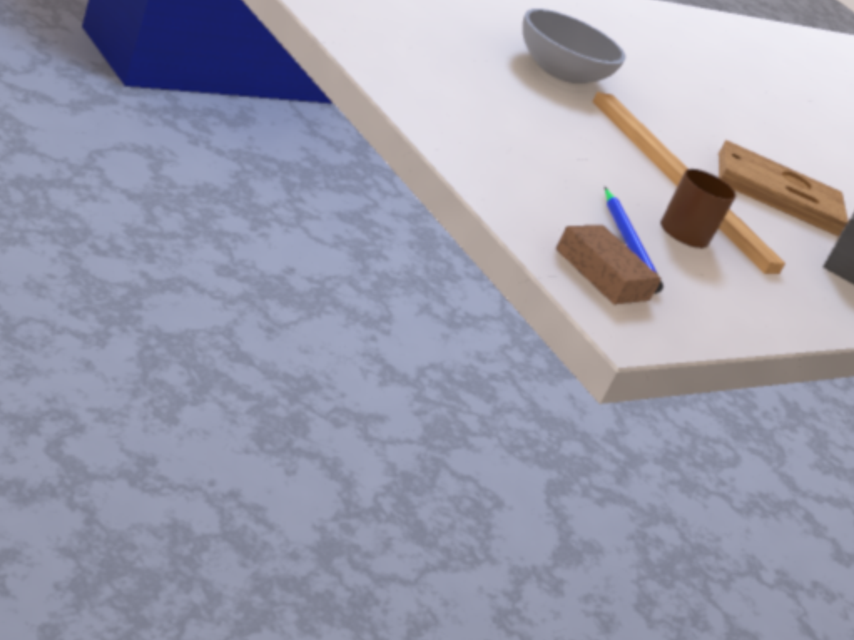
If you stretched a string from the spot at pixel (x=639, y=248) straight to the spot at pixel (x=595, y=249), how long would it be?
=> 2.6 inches
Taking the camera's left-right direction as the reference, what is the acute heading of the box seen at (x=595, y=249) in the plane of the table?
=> 54°
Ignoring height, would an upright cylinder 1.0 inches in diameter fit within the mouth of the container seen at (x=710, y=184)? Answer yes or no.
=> Yes
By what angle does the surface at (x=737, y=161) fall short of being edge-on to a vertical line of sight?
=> 89°
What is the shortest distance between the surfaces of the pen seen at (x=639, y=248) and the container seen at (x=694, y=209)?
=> 1.5 inches
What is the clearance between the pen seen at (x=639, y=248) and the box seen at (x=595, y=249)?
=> 0.3 inches
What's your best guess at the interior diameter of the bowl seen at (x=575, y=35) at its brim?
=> 3.7 inches
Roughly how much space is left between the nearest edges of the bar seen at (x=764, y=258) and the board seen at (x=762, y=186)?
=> 1.7 inches
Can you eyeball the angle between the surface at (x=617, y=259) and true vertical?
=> 89°
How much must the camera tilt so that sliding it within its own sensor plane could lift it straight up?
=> 30°
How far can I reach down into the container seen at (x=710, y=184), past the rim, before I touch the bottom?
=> 1.6 inches
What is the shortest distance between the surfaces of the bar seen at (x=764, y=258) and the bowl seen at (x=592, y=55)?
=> 0.6 inches
